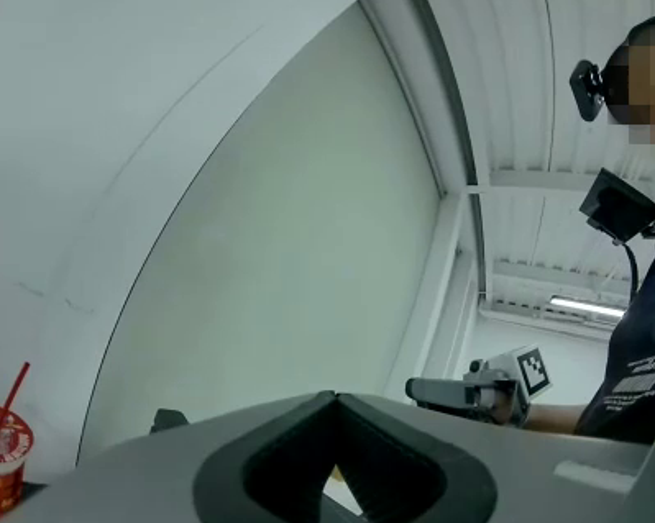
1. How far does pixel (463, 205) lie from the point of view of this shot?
About 73.1 inches.
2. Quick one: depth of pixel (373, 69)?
About 38.4 inches.
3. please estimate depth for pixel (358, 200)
38.6 inches or so.
